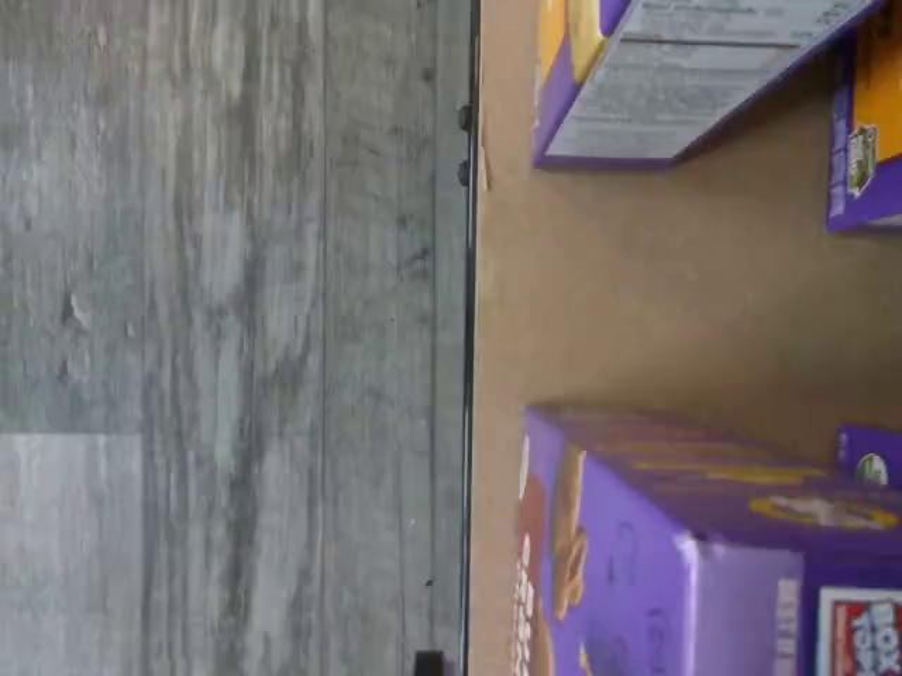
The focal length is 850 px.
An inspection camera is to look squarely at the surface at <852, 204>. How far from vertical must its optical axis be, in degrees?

88

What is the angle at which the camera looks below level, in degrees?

90

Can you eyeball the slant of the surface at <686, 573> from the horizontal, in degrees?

86

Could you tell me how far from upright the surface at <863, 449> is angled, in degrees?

1

